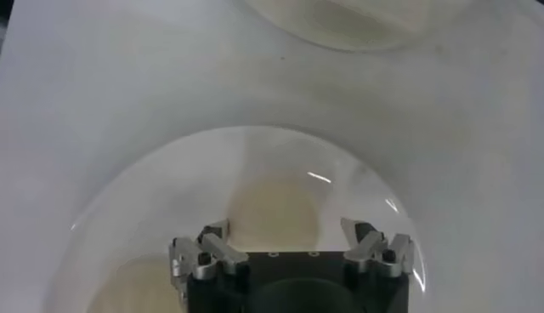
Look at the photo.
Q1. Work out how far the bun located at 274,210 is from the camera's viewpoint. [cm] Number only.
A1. 24.9

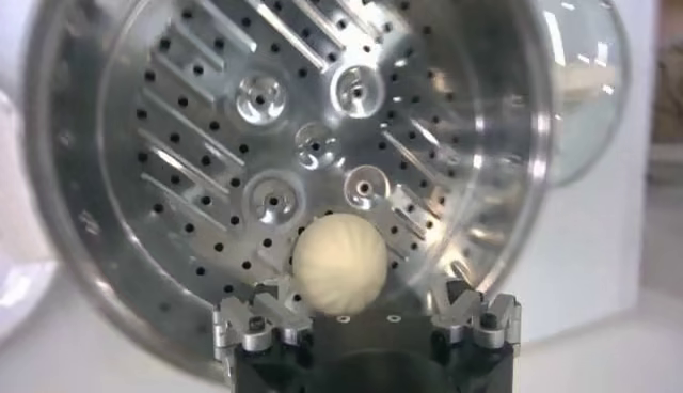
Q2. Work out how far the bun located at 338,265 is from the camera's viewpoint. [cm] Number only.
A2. 22.0

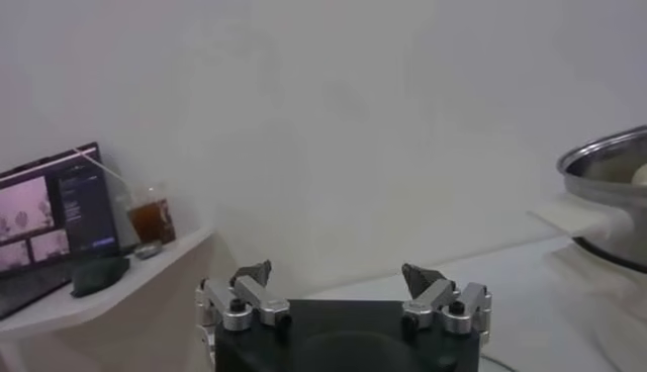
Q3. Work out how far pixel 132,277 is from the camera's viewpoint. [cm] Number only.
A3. 52.5

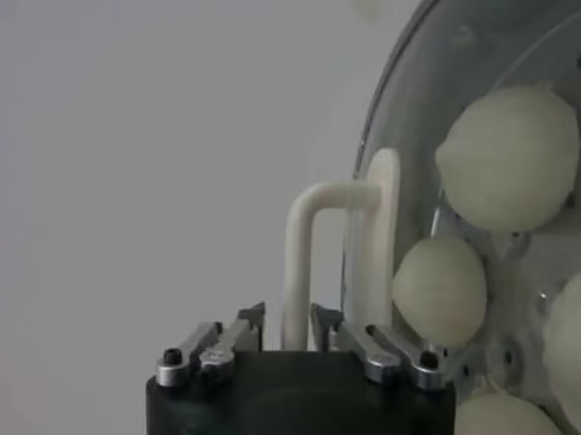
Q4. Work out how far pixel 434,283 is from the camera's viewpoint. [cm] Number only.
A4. 26.4

